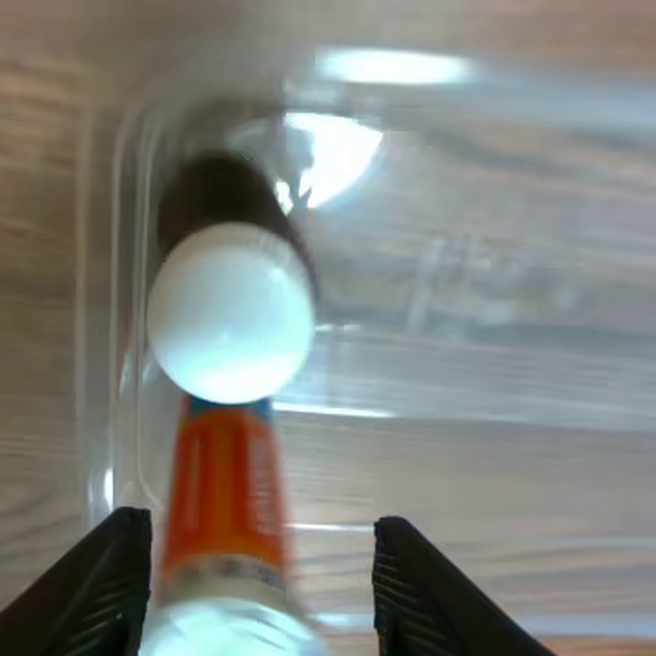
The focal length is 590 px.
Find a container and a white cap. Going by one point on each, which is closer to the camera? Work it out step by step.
Container: at (562, 392), depth ≈ 24.1 cm
White cap: at (230, 303), depth ≈ 9.8 cm
Comparison: 9.8 < 24.1
Answer: white cap
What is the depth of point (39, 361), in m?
0.224
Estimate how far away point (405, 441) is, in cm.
24.5
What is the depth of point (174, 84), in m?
0.193
